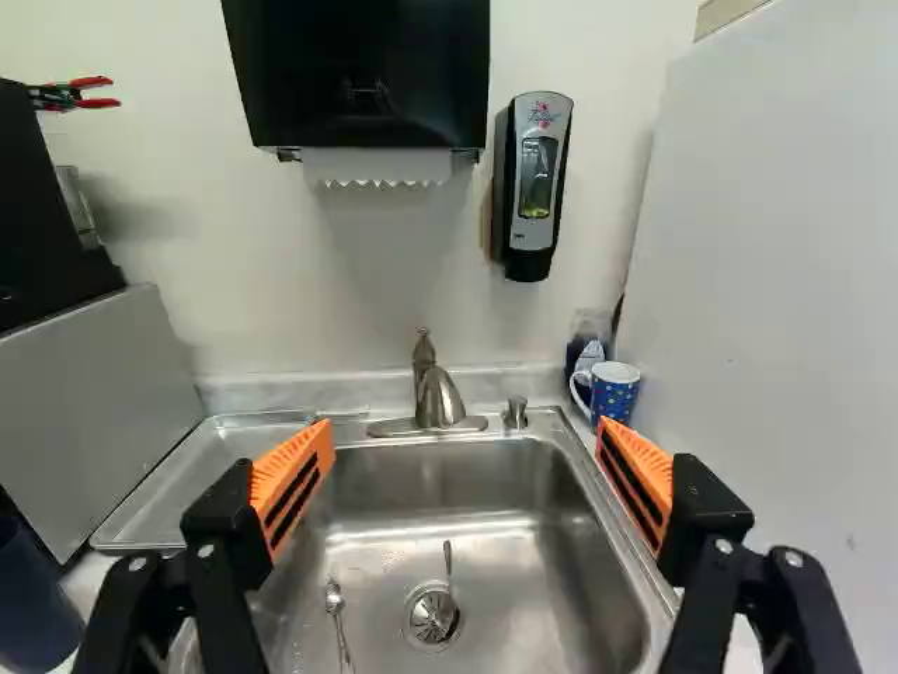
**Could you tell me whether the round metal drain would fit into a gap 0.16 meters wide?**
yes

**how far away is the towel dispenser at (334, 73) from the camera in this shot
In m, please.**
0.377 meters or so.

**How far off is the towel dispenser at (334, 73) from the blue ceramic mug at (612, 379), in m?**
Just about 0.624 meters.

